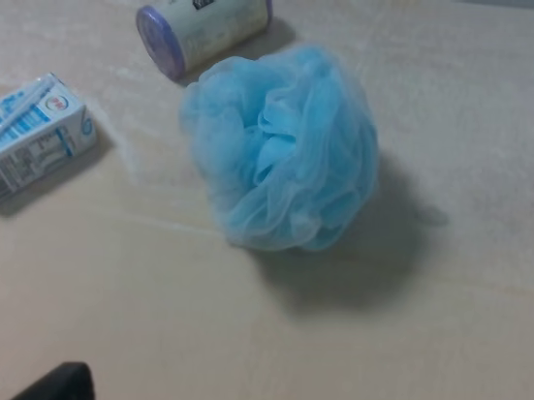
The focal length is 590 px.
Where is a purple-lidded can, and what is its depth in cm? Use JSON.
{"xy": [201, 29], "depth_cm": 53.7}
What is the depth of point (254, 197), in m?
0.371
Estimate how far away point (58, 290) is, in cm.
42.7
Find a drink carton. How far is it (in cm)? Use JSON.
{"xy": [30, 136], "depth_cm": 47.0}
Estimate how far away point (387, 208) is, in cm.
46.2
